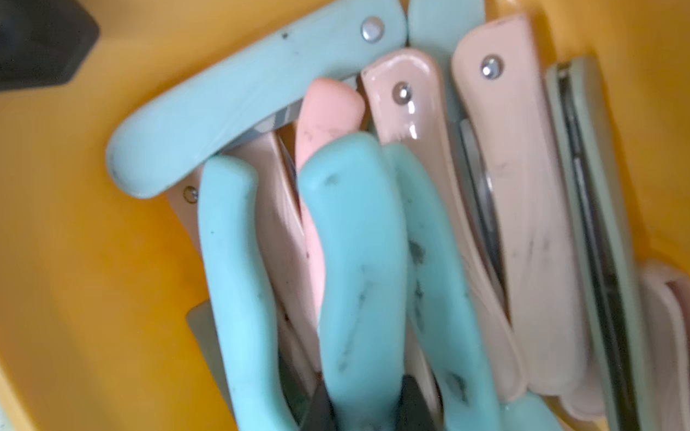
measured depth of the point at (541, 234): 3.7in.
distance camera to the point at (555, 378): 4.1in.
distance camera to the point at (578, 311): 3.8in.
